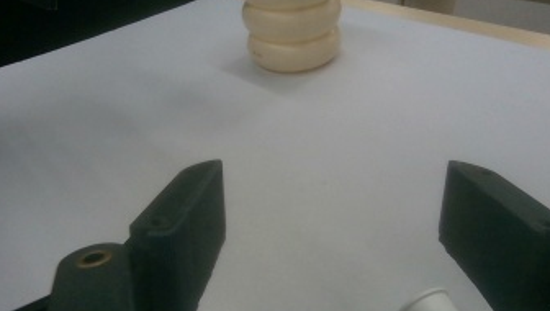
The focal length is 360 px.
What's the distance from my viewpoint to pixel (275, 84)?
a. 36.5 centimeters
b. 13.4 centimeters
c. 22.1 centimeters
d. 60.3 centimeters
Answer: a.
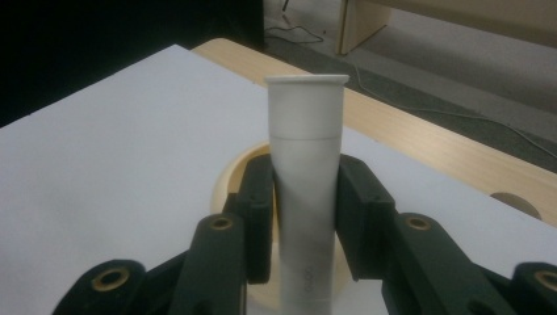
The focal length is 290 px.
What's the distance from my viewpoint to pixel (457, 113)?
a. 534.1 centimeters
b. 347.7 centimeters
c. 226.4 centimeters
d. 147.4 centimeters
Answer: d.
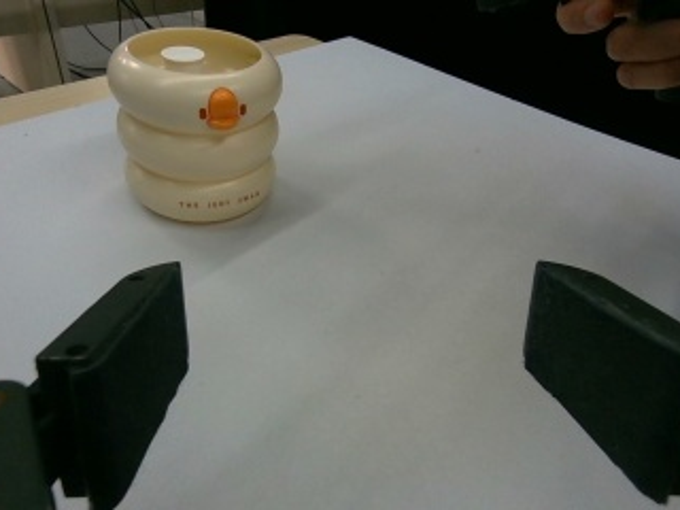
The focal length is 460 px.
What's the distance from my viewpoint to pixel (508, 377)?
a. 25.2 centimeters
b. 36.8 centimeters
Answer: a.
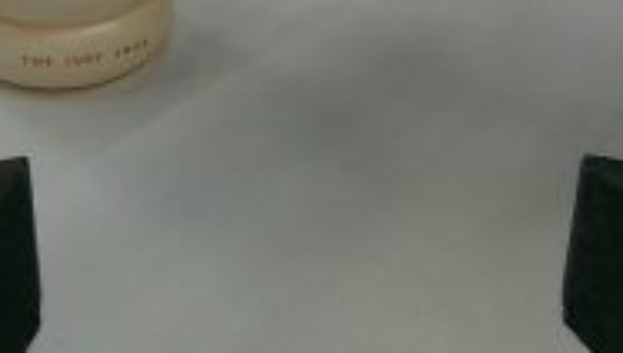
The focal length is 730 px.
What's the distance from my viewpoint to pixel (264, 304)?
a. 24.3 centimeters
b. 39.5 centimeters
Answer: a.
